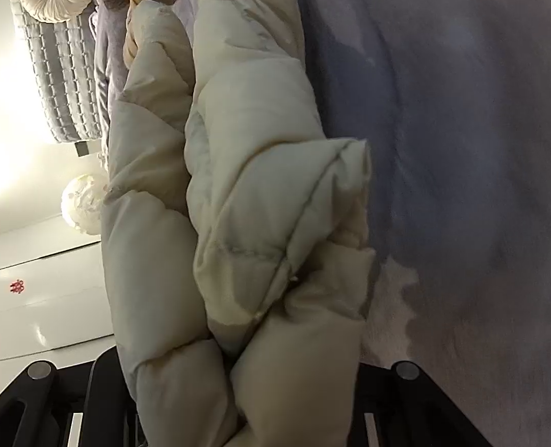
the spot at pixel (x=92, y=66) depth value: 116 cm.
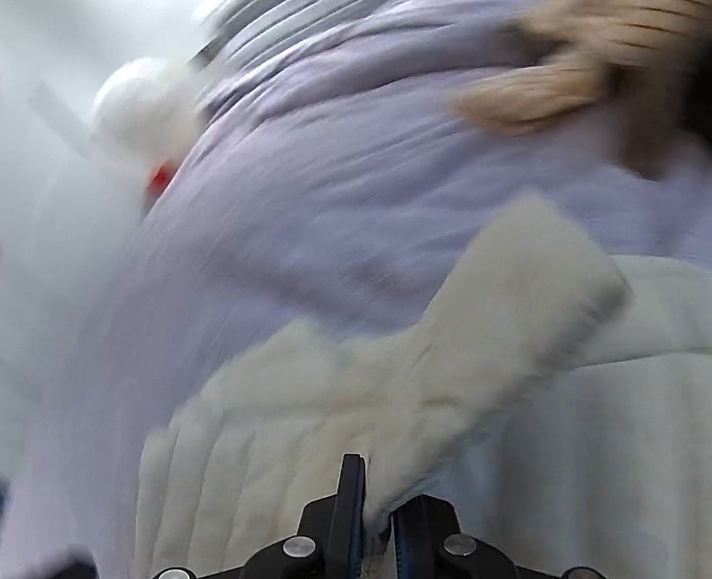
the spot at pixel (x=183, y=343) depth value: 44 cm.
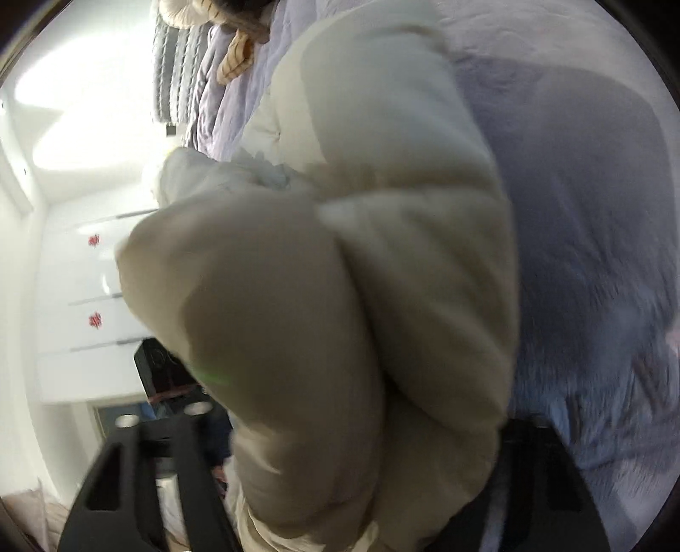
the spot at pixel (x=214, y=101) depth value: 76 cm.
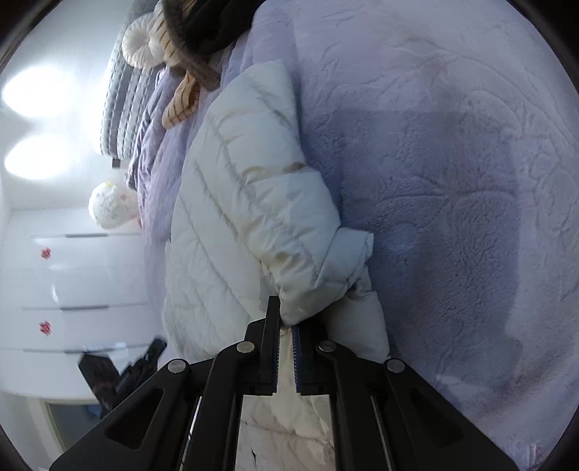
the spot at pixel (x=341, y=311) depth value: 9 cm.
